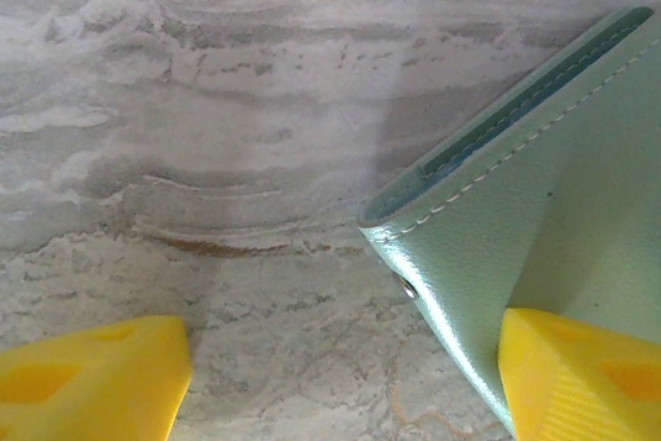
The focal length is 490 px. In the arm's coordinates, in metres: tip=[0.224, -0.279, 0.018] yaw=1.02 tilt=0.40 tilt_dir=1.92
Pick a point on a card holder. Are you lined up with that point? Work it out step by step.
Card holder: at (567, 204)
Where the gripper would land: (330, 320)
Offset right in the picture ≈ 0.040 m
Offset up in the picture ≈ 0.026 m
Picture right, in the arm's axes = (cos(yaw), sin(yaw)) = (cos(1.02), sin(1.02)) = (0.523, 0.852)
Picture up, in the arm's axes = (-sin(yaw), cos(yaw)) = (-0.852, 0.523)
Move = offset right * picture right + offset up * picture up = 0.040 * (0.523, 0.852) + 0.026 * (-0.852, 0.523) = (-0.001, 0.048) m
Goal = tip + move = (0.224, -0.279) + (-0.001, 0.048) = (0.223, -0.231) m
Length of the move = sqrt((-0.001)^2 + 0.048^2) = 0.048 m
Lined up (within 0.02 m)? 0.048 >= 0.02, so no
